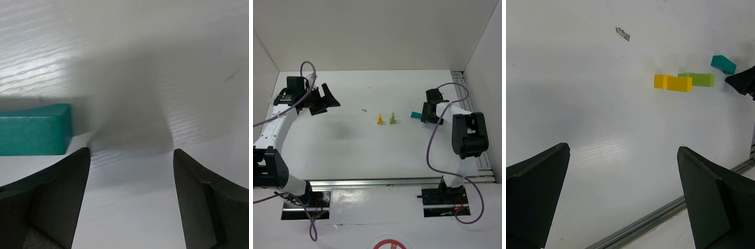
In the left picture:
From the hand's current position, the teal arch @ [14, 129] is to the left.
